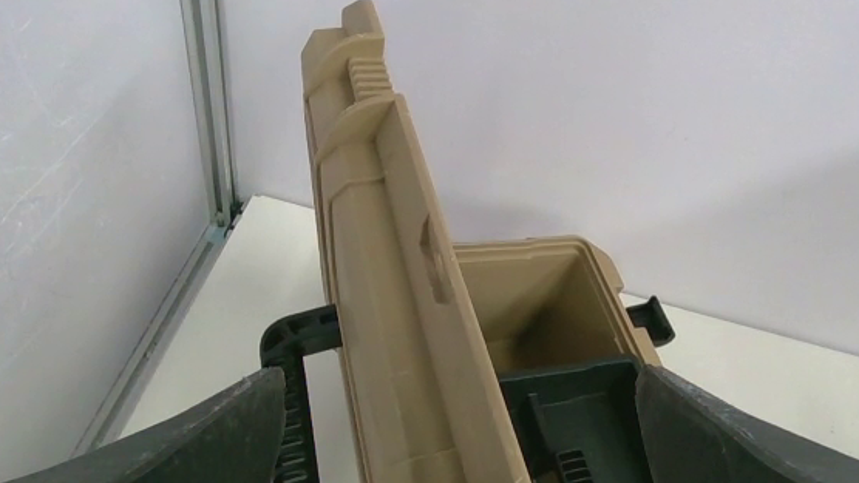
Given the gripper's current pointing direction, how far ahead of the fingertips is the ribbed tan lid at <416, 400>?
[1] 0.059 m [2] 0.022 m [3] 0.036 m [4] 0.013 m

3

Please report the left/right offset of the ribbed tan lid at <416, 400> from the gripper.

0.017 m left.

